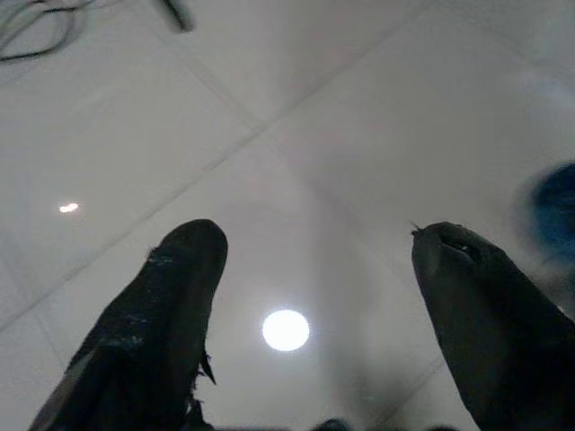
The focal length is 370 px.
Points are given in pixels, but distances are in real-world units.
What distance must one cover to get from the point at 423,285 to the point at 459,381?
25 mm

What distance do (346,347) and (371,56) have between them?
63.7cm

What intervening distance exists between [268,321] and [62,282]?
0.369m

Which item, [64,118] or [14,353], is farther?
[64,118]

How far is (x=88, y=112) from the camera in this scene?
0.794 m

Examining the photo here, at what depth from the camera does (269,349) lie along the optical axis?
1.933ft

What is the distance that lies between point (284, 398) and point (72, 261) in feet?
1.439

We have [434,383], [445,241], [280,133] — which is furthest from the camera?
[280,133]

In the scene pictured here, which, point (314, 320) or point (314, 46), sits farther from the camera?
point (314, 46)

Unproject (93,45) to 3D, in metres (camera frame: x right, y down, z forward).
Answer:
(-0.455, -0.394, 0.841)

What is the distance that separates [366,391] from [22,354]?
21.93 inches

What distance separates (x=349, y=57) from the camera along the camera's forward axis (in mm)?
831

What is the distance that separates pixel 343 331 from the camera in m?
0.598

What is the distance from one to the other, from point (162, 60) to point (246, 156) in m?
0.324

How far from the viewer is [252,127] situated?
745 mm

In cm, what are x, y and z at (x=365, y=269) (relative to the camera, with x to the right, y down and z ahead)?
(12.8, 9.4, 63.2)

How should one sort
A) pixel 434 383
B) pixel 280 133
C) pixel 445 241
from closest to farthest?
pixel 445 241
pixel 434 383
pixel 280 133

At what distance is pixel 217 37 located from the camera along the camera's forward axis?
837 millimetres

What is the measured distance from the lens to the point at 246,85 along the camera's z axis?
0.787 meters

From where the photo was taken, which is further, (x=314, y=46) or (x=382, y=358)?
(x=314, y=46)

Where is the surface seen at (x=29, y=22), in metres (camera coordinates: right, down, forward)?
(-0.621, -0.458, 0.866)

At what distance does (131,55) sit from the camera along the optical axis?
827 millimetres

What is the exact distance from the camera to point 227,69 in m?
0.803
